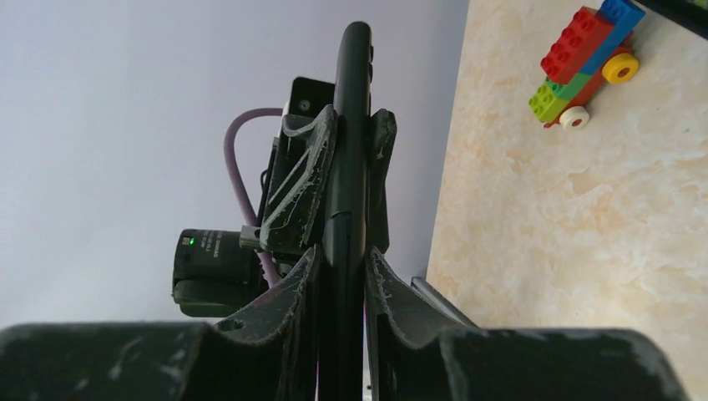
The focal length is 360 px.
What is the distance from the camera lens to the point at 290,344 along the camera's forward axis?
68 millimetres

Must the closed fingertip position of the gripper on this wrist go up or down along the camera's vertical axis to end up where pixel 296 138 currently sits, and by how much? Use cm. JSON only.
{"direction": "up", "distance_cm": 5.4}

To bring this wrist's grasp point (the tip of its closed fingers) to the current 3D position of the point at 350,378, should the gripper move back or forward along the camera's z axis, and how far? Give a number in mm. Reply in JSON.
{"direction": "back", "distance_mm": 43}

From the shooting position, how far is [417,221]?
77.9cm

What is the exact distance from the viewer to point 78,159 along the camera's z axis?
61.1 centimetres

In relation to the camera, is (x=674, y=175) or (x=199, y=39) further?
(x=199, y=39)

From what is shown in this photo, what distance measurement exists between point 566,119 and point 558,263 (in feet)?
0.55

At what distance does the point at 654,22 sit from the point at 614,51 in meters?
0.04

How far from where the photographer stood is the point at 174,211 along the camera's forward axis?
0.66 m

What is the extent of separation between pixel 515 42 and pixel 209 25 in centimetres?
50.4

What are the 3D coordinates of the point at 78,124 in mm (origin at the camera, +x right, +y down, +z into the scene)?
(-466, -132, 602)

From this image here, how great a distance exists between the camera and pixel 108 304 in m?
0.67

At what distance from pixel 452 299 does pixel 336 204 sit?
1.871ft

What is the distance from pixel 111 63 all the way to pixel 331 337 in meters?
0.69

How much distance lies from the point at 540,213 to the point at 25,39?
2.654 ft

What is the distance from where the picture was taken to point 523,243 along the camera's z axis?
0.48 m

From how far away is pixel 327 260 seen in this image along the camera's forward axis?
0.404 feet

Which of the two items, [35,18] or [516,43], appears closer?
[516,43]

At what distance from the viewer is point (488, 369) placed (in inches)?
1.25

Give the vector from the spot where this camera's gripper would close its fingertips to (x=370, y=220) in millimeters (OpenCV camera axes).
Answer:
(11, -13, 9)

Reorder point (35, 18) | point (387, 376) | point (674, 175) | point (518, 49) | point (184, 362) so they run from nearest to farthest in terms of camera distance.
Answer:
1. point (184, 362)
2. point (387, 376)
3. point (674, 175)
4. point (518, 49)
5. point (35, 18)

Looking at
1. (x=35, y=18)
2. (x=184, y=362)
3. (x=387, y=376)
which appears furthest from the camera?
(x=35, y=18)

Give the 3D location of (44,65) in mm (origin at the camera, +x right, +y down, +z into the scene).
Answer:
(-500, -222, 576)

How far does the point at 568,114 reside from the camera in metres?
0.40

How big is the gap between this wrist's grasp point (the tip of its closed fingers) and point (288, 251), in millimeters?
40

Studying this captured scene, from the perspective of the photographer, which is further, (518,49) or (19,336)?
(518,49)

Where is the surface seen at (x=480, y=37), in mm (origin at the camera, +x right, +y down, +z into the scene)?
(218, -287, 620)
